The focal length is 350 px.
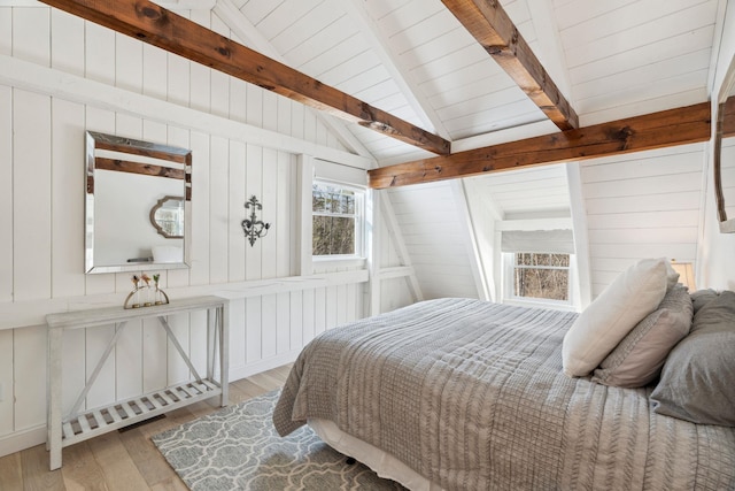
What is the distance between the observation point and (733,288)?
161 cm

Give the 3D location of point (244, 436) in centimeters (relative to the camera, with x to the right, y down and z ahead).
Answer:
(-74, 114, 207)

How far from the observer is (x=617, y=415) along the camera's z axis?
1057mm

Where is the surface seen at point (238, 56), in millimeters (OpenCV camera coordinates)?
(-663, -967, 1782)

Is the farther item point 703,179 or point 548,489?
point 703,179

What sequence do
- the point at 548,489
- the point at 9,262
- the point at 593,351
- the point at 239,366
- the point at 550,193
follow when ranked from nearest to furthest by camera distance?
the point at 548,489
the point at 593,351
the point at 9,262
the point at 239,366
the point at 550,193

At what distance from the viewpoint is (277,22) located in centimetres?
276

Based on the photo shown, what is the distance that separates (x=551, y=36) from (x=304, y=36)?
180 cm

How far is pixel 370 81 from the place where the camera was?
2945 millimetres

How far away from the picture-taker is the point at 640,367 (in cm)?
121

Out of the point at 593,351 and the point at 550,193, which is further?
the point at 550,193

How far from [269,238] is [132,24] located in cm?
190

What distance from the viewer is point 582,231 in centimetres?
305

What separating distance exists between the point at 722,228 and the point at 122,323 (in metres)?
3.27

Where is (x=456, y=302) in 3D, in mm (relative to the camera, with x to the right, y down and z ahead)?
(689, 445, 2688)

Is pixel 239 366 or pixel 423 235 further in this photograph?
pixel 423 235

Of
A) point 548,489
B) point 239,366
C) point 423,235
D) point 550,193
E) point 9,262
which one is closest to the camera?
point 548,489

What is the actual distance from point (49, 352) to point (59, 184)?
960mm

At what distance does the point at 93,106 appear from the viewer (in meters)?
2.15

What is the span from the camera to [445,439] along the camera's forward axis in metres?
1.32

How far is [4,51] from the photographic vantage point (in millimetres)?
1857

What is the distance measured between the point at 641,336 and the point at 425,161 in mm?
2505

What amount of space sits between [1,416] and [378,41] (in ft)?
10.7
